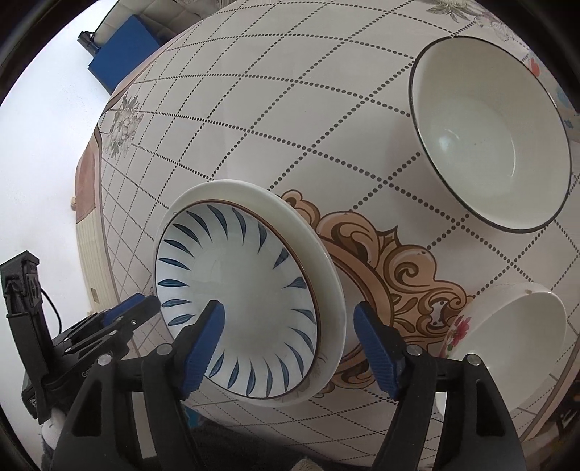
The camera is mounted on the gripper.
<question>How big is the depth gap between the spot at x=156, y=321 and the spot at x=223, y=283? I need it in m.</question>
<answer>about 0.123 m</answer>
